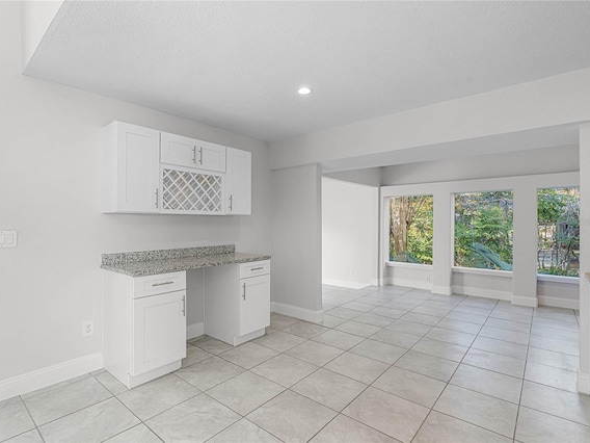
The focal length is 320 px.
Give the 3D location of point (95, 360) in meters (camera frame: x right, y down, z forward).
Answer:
(-1.76, 1.22, 2.73)

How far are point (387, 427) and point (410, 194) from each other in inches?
191

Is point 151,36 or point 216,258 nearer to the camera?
point 151,36

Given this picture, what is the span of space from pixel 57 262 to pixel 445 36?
328cm

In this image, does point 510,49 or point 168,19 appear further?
point 510,49

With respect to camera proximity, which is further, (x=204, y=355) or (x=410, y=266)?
(x=410, y=266)

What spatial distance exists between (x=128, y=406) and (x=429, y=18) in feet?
10.3

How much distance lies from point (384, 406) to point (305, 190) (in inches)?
105

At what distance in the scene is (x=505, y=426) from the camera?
2.07 m

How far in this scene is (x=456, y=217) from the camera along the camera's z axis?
5.95m

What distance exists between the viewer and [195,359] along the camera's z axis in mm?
2978

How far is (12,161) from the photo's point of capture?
7.61 ft

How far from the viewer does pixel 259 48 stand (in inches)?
82.5

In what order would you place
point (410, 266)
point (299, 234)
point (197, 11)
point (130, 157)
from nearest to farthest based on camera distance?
point (197, 11) → point (130, 157) → point (299, 234) → point (410, 266)

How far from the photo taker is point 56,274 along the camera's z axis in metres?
2.53

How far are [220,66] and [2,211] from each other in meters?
1.94

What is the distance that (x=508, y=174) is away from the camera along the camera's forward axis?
208 inches

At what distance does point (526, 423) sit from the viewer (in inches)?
83.0

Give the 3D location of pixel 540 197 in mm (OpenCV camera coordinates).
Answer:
(3884, -385, 5189)

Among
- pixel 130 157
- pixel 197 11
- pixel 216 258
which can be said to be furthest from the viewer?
pixel 216 258

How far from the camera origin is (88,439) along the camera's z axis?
6.05 ft

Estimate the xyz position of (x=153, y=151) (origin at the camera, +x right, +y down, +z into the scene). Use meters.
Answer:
(-1.30, -0.64, 2.85)

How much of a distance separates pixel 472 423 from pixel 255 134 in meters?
3.60
